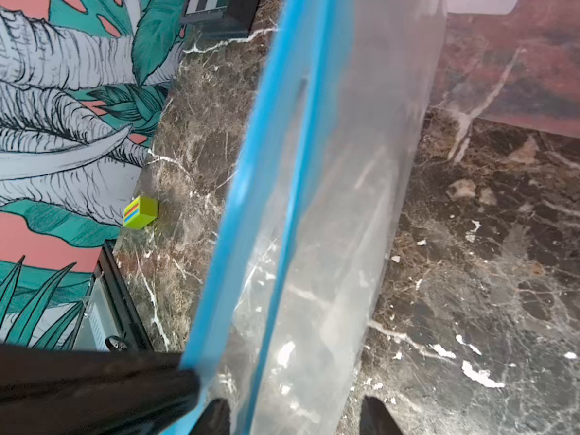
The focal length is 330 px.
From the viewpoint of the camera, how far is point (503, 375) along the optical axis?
0.566 feet

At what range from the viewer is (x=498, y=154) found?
0.635ft

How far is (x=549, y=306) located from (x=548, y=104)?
0.337 feet

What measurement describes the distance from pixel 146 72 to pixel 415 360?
1.866 ft

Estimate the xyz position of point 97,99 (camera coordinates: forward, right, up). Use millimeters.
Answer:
(531, -309, 177)

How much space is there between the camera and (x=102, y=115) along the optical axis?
21.42 inches

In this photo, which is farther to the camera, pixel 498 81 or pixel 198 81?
pixel 198 81

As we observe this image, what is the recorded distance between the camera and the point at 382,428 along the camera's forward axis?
77 mm

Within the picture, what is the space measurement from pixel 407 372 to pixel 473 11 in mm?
224

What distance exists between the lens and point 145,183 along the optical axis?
541mm

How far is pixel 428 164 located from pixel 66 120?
1.791 ft

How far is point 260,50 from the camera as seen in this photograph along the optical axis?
37.9 cm

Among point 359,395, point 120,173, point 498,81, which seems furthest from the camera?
point 120,173

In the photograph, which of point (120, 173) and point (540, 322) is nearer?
point (540, 322)

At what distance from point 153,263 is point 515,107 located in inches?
17.73

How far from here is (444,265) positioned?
7.98 inches

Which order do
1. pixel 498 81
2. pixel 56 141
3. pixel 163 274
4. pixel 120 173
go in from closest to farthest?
pixel 498 81, pixel 163 274, pixel 56 141, pixel 120 173

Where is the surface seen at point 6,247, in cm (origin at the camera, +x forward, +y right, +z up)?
(54.1, -47.1, -4.7)

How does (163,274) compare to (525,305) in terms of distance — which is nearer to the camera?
(525,305)

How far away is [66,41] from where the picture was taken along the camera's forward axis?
47.9 centimetres

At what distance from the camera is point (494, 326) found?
0.589 feet

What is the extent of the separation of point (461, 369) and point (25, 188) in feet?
2.077

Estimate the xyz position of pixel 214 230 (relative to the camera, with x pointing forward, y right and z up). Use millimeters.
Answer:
(380, -88, -15)
